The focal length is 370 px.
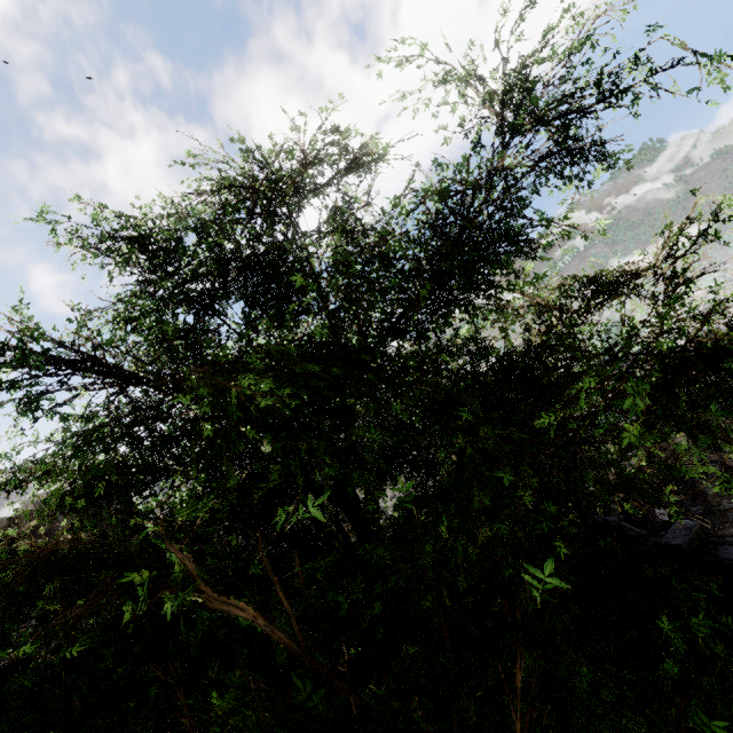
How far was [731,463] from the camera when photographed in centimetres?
1473

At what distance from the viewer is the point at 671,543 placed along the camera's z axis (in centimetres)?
523

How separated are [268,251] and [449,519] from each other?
3624 mm

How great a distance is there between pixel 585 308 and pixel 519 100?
396 centimetres

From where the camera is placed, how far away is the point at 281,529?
237 inches

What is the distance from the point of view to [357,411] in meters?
3.74

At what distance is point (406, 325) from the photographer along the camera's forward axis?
3787mm

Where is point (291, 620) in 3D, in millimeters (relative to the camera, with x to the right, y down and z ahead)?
(-272, 921, 1331)

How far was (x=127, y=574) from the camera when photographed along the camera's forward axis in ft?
5.16

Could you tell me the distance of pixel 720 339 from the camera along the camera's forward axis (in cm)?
250

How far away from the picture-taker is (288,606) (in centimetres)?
135

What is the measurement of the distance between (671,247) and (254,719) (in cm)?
623

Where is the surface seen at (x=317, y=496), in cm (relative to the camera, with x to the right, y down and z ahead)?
(-97, 260, 732)

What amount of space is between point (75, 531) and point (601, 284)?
963 cm

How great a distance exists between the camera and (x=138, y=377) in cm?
289

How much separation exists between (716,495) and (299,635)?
56.4ft

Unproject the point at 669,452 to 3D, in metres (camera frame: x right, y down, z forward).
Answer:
(14.72, 4.20, 17.81)
